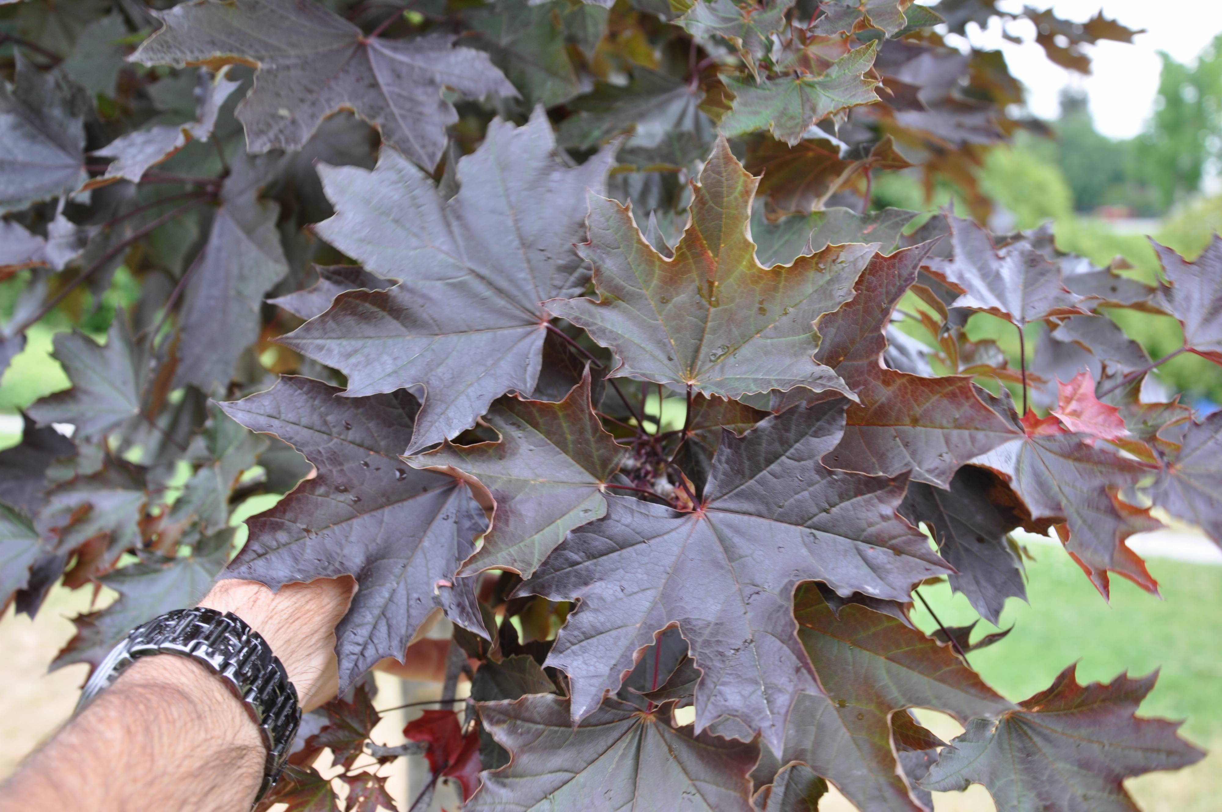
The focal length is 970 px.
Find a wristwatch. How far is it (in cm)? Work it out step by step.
Pixel: (228, 663)
Edges: (135, 629), (301, 714)
Span in pixels = √((301 - 135)² + (714 - 629)²) = 186 px
True span ≈ 7.1 cm
Depth = focal length · true span / span in pixels = 970 · 7.1 / 186 = 37.0 cm
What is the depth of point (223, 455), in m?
0.511
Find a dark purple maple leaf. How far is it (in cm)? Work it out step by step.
Pixel: (732, 565)
Edges: (549, 657), (905, 485)
Span in pixels = √((905 - 549)² + (657 - 485)²) = 395 px
True span ≈ 13.3 cm
Depth = focal length · true span / span in pixels = 970 · 13.3 / 395 = 32.7 cm
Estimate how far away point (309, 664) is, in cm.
39.8
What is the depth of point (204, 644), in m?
0.359
